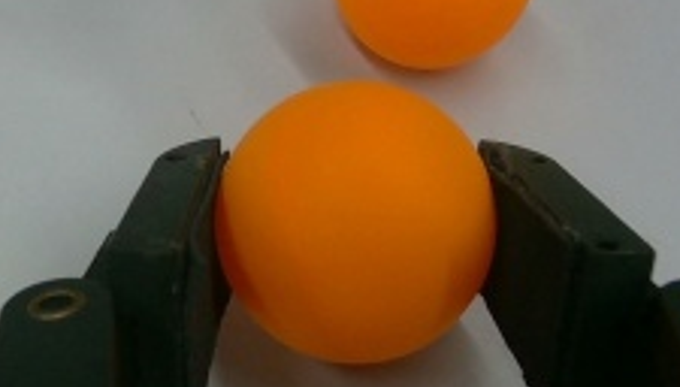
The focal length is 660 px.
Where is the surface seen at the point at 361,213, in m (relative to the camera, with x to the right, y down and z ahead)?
(0.002, 0.002, 0.069)

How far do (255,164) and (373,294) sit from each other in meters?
0.020

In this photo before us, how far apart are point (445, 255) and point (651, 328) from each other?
0.021m

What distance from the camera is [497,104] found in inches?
5.55

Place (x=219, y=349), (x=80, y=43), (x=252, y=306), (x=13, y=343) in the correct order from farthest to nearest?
(x=80, y=43) → (x=219, y=349) → (x=252, y=306) → (x=13, y=343)

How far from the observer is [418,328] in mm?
74

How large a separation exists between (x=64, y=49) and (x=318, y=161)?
84 mm

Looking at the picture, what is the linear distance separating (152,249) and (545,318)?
1.65 inches

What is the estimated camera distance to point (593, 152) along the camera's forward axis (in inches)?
5.48

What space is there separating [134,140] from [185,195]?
56 mm

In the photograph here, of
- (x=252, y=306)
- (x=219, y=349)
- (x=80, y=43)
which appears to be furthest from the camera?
(x=80, y=43)

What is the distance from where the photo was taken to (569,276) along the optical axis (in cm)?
6.8

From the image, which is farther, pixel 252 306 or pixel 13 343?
pixel 252 306

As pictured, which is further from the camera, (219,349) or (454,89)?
(454,89)

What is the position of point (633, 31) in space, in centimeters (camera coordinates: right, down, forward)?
(6.8, -3.8, 15.6)

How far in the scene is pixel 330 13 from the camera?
0.475 feet

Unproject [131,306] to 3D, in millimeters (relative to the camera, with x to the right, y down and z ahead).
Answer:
(-21, 11, 64)

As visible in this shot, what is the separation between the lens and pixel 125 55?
0.434 feet

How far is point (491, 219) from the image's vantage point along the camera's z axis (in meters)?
0.080

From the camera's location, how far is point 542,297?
0.074 m

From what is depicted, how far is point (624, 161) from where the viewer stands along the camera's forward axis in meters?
0.139

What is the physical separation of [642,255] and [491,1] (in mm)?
65
